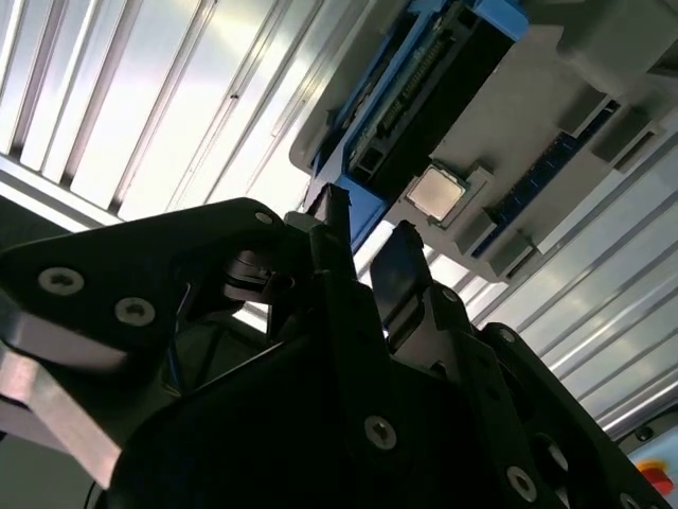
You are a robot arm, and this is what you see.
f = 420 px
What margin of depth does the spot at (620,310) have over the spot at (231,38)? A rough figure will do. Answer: Roughly 10 centimetres.
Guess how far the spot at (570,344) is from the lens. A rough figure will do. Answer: Roughly 40 centimetres.
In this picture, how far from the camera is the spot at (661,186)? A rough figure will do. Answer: Roughly 32 centimetres.
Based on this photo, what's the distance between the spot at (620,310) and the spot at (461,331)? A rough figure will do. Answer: Roughly 36 centimetres.
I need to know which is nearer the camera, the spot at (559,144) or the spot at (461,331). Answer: The spot at (461,331).
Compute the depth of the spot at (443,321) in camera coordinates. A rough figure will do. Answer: Roughly 11 centimetres.
